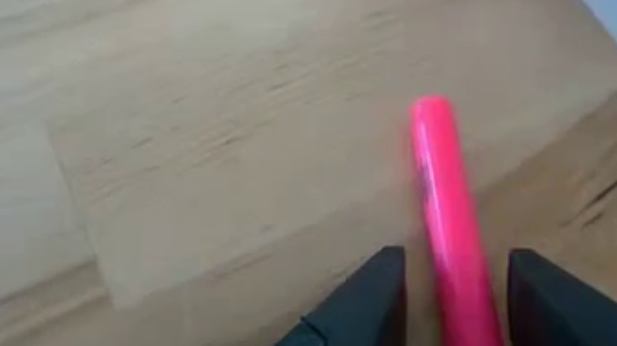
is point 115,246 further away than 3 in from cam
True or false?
true
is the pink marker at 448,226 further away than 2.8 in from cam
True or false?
true
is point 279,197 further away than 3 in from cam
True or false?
true
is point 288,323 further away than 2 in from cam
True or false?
true
